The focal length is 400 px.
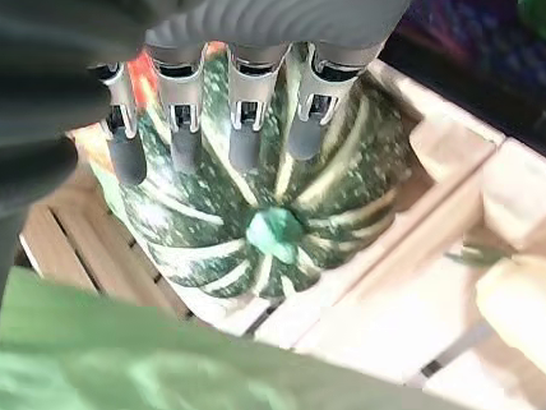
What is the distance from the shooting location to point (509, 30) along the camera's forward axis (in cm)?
48.8

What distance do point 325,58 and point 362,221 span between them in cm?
25.2

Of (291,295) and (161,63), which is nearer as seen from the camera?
(161,63)

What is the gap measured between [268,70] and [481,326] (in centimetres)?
35.6

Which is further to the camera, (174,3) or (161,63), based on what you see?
(161,63)

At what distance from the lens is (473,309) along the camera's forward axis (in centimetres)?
40.6

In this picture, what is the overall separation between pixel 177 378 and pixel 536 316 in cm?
31.4

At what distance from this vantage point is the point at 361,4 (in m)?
0.092

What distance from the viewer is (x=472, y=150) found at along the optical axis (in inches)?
12.12

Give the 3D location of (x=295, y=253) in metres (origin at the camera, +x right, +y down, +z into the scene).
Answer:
(0.019, 0.043, 0.358)

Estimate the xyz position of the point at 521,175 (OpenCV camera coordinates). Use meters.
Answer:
(0.159, -0.017, 0.293)

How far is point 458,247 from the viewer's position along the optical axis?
1.348ft

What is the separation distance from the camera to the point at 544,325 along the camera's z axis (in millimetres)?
331

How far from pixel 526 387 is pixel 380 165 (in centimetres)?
24.3

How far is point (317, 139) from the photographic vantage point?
175mm

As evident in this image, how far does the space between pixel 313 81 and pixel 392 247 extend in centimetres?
20.6

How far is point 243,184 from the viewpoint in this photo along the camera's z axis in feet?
1.066

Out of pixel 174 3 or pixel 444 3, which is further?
pixel 444 3

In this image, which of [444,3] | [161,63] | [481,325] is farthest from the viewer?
[444,3]

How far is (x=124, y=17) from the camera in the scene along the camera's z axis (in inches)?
2.23

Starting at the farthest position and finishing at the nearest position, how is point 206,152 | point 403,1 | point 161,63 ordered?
1. point 206,152
2. point 161,63
3. point 403,1

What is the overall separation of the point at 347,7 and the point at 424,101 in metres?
0.272

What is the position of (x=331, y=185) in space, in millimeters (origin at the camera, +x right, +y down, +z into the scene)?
(45, -14, 339)
